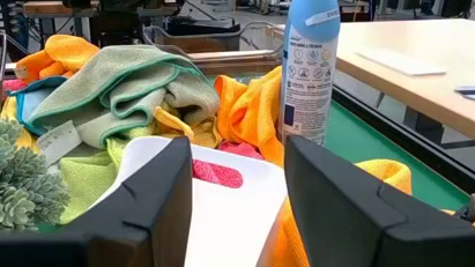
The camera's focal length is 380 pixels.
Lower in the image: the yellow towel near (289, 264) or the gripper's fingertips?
the yellow towel near (289, 264)
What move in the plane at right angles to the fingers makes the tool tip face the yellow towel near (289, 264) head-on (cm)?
5.6 right, 15.9 down
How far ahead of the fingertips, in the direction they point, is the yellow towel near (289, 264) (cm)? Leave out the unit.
12.1
